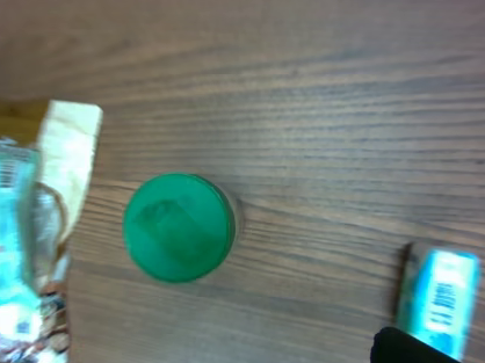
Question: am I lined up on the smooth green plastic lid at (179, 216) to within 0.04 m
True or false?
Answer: True.

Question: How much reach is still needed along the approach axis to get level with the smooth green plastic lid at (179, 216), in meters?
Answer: Roughly 0.13 m.

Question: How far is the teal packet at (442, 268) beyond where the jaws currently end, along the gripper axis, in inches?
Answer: Roughly 4 in.

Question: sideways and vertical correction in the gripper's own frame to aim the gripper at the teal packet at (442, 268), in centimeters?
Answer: 15 cm right, 5 cm down.

